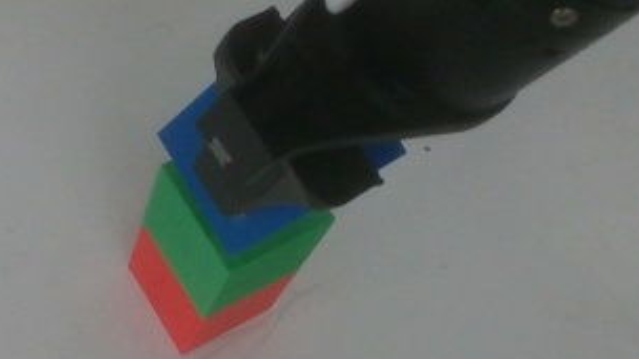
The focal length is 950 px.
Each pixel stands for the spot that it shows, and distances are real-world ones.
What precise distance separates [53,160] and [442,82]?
278 mm

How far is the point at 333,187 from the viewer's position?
0.285m

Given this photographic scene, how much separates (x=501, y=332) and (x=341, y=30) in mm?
272

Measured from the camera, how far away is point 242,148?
27.2 centimetres

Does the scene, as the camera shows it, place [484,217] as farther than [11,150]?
Yes

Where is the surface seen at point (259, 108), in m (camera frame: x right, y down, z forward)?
(-0.017, -0.020, 0.264)

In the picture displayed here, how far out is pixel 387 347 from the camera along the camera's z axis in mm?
457

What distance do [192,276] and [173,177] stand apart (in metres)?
0.045

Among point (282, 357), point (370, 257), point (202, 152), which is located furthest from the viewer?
point (370, 257)

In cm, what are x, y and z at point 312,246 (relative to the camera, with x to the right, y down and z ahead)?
(-0.3, 2.7, 37.7)

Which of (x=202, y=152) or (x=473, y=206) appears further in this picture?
(x=473, y=206)

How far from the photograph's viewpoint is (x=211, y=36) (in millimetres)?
534

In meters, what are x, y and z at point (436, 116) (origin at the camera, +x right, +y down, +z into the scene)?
(0.030, -0.016, 0.252)

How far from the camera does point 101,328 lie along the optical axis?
425 millimetres

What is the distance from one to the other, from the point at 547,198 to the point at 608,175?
4.4 cm

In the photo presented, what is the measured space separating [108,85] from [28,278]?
0.122m

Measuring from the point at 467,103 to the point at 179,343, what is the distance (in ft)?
0.715

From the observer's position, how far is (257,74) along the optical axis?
26.6cm

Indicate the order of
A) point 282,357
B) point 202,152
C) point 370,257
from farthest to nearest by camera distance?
1. point 370,257
2. point 282,357
3. point 202,152

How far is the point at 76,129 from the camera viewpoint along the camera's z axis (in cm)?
48.0

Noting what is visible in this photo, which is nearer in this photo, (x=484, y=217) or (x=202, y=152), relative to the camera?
(x=202, y=152)

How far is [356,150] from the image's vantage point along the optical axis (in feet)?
0.954

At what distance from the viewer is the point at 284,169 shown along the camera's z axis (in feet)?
0.902
